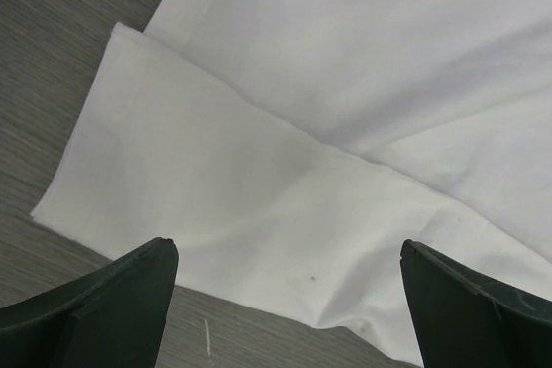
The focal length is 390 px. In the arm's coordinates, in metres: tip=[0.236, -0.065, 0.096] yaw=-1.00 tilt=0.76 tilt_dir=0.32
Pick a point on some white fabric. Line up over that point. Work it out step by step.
White fabric: at (288, 226)
Where the gripper would land: (257, 214)
Gap right in the picture ≈ 0.019 m
Gap up in the picture ≈ -0.007 m
Picture right, in the arm's axes = (cos(yaw), sin(yaw)) = (cos(-1.00), sin(-1.00)) = (0.540, -0.841)
Picture up, in the arm's axes = (-sin(yaw), cos(yaw)) = (0.841, 0.540)
Move = gap right × picture right + gap up × picture up = 0.019 × (0.540, -0.841) + (-0.007) × (0.841, 0.540) = (0.004, -0.020) m
Goal = tip + move = (0.236, -0.065) + (0.004, -0.020) = (0.240, -0.085) m
Length of the move = √(0.004² + (-0.020)²) = 0.02040 m
Lined up before moving (within 0.02 m)? 0.02040 ≥ 0.02, so no
